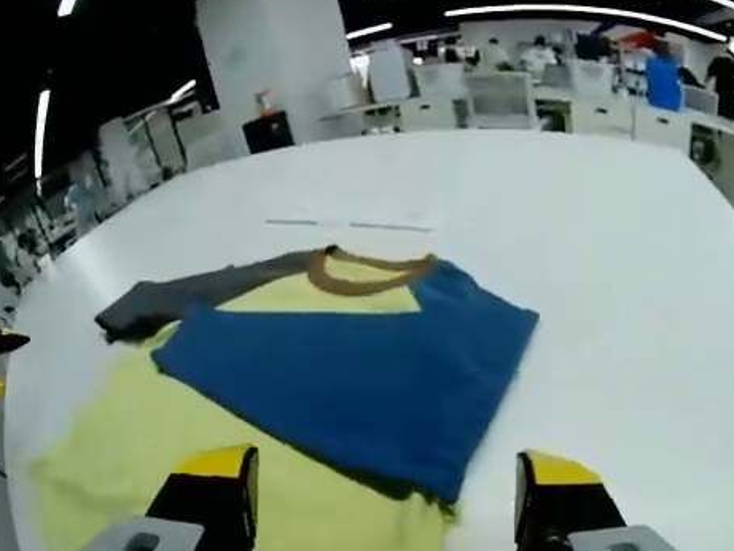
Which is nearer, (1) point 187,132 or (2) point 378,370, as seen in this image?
(2) point 378,370

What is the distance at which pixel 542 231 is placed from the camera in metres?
0.325

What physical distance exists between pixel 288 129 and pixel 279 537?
9.806ft

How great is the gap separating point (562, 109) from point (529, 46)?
14.233ft

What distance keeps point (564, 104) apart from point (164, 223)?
2.215 meters

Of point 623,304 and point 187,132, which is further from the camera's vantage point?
point 187,132

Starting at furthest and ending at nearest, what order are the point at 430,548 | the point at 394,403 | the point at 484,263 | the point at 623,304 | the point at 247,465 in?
the point at 484,263, the point at 623,304, the point at 394,403, the point at 430,548, the point at 247,465

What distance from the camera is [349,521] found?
13.6 centimetres

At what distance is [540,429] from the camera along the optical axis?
15.4 cm

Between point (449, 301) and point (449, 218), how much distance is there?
6.54 inches

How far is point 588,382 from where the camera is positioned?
0.167 m

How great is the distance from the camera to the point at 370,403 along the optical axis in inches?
7.51

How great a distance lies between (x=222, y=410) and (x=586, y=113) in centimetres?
222.3

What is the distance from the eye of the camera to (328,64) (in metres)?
2.815

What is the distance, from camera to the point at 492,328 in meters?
0.221

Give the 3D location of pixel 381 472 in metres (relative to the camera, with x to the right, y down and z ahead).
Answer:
(0.007, 0.098, 0.148)

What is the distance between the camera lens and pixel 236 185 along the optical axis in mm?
888

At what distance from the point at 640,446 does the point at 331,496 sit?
0.172 metres

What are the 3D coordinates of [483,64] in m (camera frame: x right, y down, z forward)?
(1.860, -3.518, 4.554)

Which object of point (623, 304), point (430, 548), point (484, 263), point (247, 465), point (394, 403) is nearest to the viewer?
point (247, 465)

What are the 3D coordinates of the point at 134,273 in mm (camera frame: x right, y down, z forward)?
(-436, -11, 526)

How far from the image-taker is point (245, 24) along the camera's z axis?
2283 mm

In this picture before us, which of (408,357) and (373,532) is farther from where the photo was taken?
(408,357)
